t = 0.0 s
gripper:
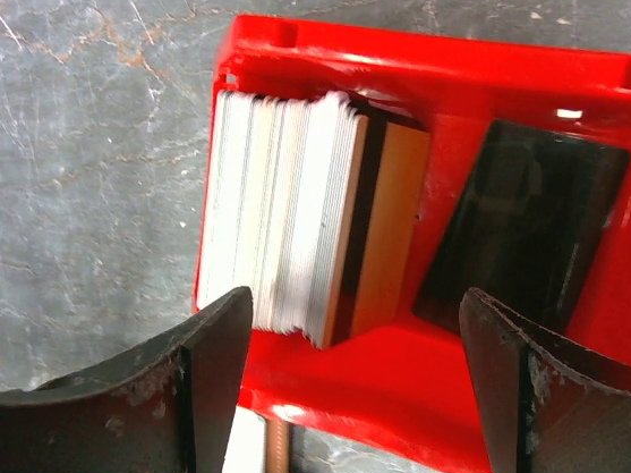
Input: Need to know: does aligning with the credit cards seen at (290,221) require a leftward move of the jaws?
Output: Yes
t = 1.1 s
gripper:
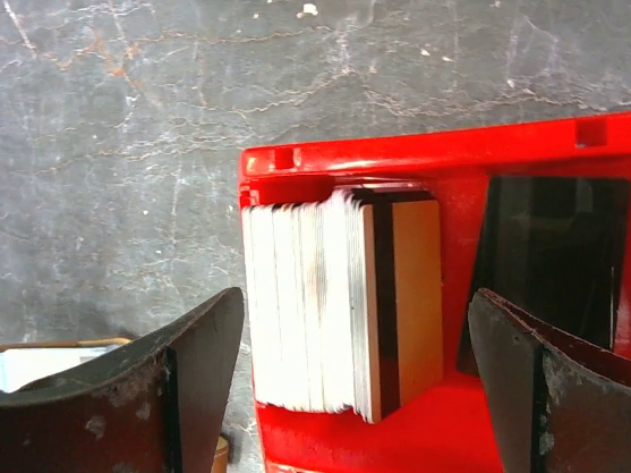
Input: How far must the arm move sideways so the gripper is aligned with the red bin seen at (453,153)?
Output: From here, 0.029 m right.
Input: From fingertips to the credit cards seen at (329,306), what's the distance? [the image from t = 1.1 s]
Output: Looks like 0.018 m.
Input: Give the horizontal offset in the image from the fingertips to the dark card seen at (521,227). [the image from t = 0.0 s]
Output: Probably 0.067 m right.
